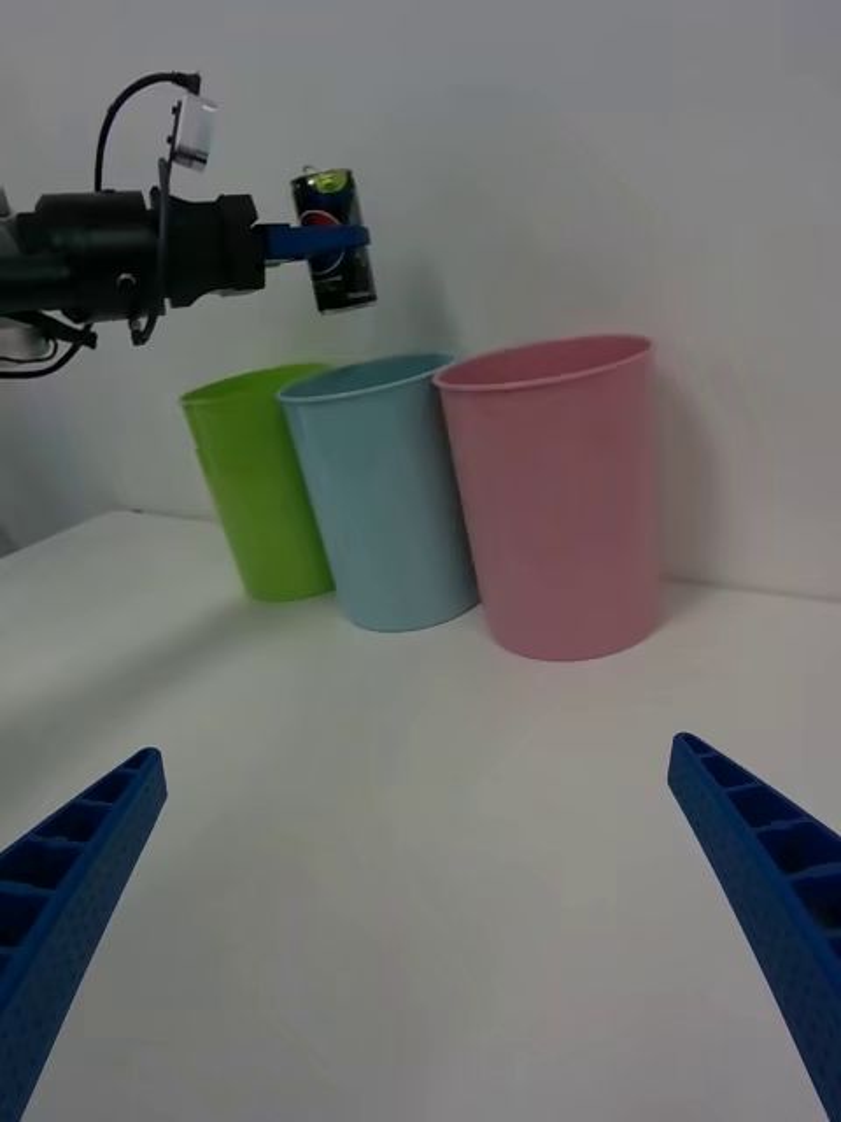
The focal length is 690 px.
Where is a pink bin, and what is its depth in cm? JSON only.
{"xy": [556, 474], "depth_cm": 43.5}
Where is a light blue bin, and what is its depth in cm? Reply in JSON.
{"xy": [375, 461], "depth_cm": 51.2}
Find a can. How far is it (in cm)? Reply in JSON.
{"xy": [346, 277], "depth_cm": 51.3}
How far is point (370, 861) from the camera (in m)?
0.375
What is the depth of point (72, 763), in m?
0.505
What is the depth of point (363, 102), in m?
0.555
